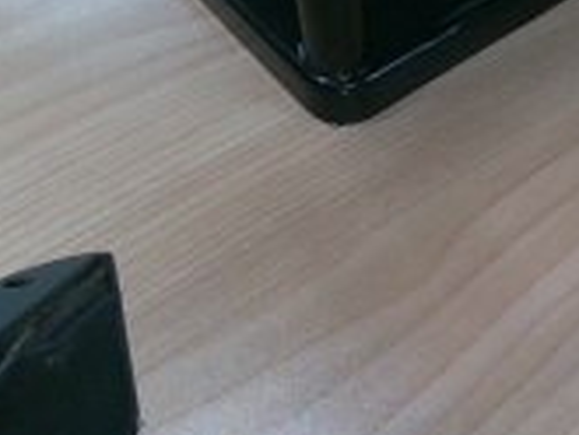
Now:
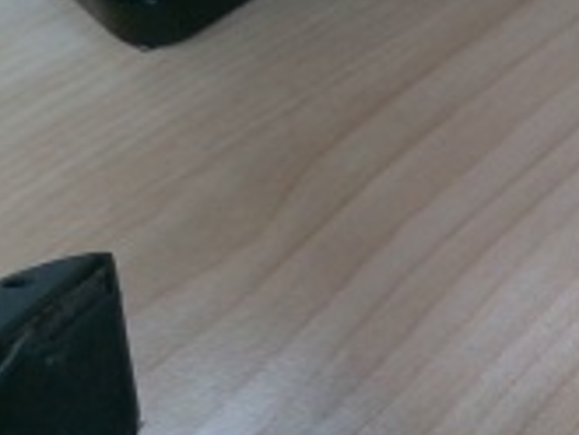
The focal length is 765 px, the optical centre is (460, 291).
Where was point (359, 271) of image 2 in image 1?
[503, 314]
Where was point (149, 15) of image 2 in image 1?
[342, 102]
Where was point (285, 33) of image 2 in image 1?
[445, 118]
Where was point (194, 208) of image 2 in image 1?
[375, 255]
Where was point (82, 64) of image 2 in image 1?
[286, 135]
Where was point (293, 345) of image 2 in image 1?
[452, 368]
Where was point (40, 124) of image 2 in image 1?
[255, 181]
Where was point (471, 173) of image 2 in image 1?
out of view
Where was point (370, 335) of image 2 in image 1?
[512, 364]
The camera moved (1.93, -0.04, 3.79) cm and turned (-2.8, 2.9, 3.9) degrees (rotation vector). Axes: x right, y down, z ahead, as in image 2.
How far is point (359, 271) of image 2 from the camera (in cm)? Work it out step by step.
In image 1: (503, 314)
Lens distortion: small
Without the rotation = (503, 314) rotated by (2.8, -2.9, -3.9) degrees = (464, 275)
Shift in x = 464 - 359 = 105 px
Pixels from centre = 464 - 460 = 4 px
Depth = (focal length * move right - pixels from centre * move ahead) / shift = (765 * 1.93 - 4 * 3.79) / 105 = (1476.45 - 15.16) / 105 = 1461.29 / 105 = 13.9 cm
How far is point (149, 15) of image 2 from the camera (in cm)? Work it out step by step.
In image 1: (342, 102)
Lens distortion: small
Without the rotation = (342, 102) rotated by (2.8, -2.9, -3.9) degrees = (286, 70)
Shift in x = 286 - 149 = 137 px
Pixels from centre = 286 - 460 = -174 px
Depth = (focal length * move right - pixels from centre * move ahead) / shift = (765 * 1.93 - (-174) * 3.79) / 137 = (1476.45 - (-659.46)) / 137 = 2135.91 / 137 = 15.6 cm
